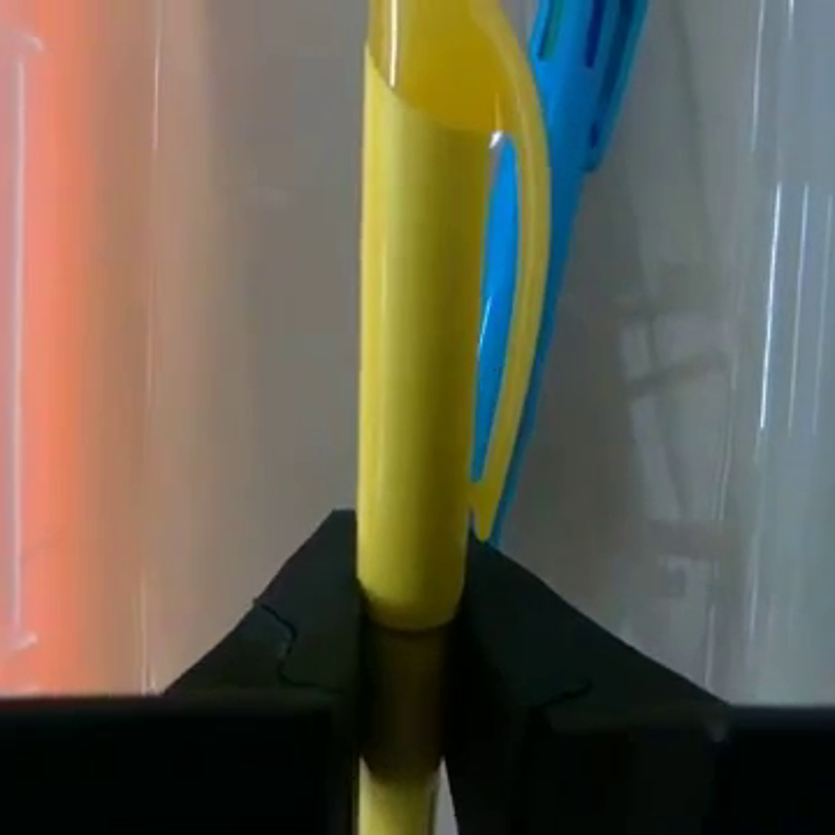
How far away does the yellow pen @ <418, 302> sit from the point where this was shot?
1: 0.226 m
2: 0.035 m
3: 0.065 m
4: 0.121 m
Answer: 3
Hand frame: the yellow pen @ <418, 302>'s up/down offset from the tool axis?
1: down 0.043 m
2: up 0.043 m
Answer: 2
